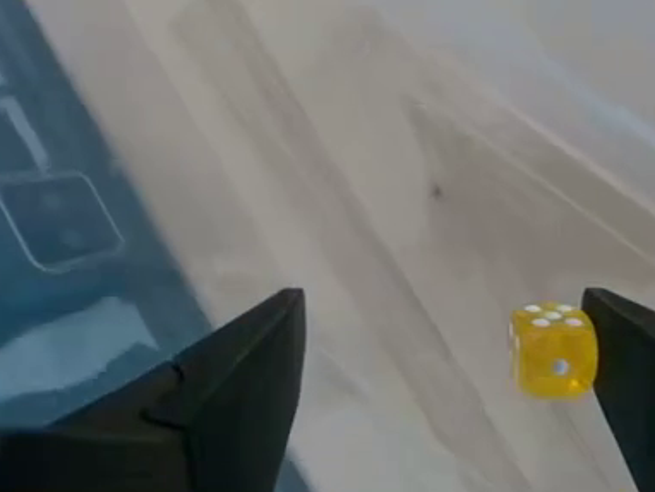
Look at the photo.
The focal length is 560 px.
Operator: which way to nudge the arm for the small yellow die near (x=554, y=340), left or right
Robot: right
